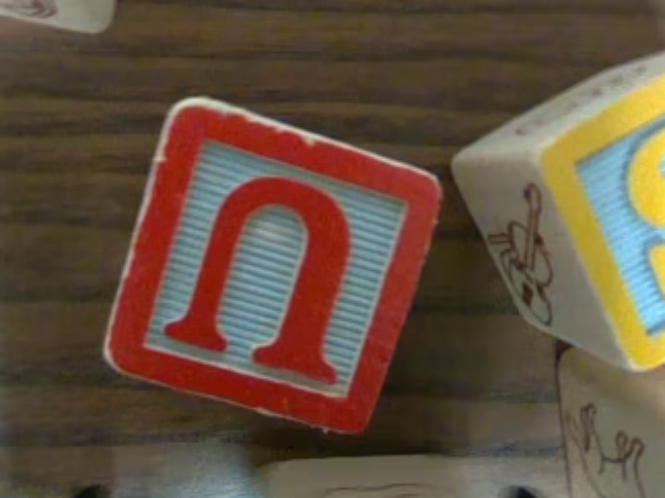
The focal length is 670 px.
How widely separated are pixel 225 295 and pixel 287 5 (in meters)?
0.049

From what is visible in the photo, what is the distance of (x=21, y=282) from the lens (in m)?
0.095

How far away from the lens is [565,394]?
0.351ft

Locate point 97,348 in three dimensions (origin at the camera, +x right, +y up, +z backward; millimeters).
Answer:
(-35, -15, -98)

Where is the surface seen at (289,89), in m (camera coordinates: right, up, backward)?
(-0.006, 0.023, -0.099)

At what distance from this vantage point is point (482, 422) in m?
0.108

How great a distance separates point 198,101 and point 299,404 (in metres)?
0.033

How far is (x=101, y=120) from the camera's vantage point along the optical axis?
9.5 cm

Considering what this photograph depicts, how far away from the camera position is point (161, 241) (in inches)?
2.70

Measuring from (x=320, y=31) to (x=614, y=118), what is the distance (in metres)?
0.044

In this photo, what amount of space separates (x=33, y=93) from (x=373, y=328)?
0.194 feet

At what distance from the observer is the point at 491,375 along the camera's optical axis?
0.352 feet

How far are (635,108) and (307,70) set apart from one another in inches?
1.76

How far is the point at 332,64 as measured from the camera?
0.099m

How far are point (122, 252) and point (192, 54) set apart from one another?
0.030m

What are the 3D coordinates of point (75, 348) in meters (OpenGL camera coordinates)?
(-0.038, -0.015, -0.097)

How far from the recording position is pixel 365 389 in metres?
0.073

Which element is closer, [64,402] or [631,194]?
[631,194]

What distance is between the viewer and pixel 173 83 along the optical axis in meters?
0.096

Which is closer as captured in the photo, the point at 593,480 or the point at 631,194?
the point at 631,194

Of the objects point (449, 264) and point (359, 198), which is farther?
point (449, 264)
